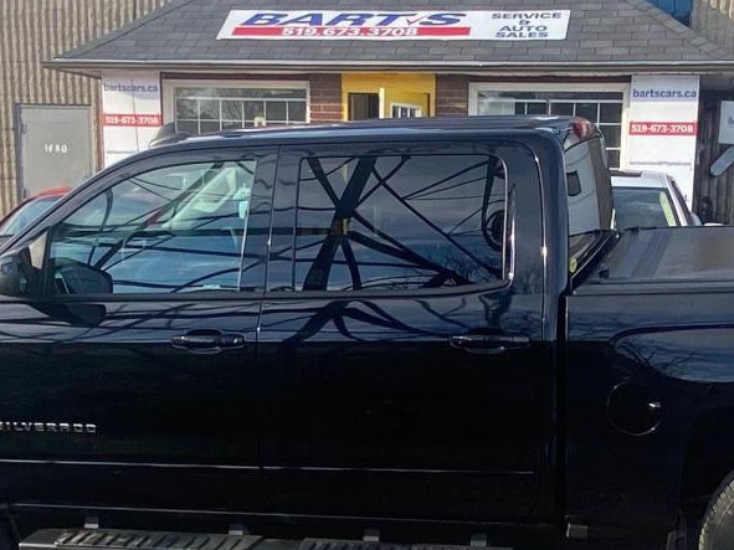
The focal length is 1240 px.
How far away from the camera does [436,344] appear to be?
4.43 metres

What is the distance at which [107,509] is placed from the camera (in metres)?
4.92

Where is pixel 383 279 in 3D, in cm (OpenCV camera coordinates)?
(6, 2, 459)

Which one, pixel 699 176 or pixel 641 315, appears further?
pixel 699 176

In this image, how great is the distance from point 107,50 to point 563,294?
11.2 m

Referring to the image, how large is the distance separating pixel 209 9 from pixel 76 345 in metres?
11.0

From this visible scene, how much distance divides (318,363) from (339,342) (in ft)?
0.37

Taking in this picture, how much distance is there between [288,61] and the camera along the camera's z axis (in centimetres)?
1392

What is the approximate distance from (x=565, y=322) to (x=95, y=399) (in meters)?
1.82

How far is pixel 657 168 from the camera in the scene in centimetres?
1350

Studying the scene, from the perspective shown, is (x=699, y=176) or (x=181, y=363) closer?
(x=181, y=363)

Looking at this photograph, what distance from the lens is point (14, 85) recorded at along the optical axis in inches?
703

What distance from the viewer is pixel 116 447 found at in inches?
190

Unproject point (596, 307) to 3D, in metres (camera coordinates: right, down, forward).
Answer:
(0.81, 0.11, 4.32)

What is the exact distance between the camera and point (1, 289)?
485cm

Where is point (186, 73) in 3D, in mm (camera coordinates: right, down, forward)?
(-2075, -2316, 14856)

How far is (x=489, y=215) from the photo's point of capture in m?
4.54

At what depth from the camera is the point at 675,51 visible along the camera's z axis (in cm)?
1329

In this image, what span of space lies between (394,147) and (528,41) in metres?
9.54

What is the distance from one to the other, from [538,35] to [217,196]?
9689 mm

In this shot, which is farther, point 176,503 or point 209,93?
point 209,93
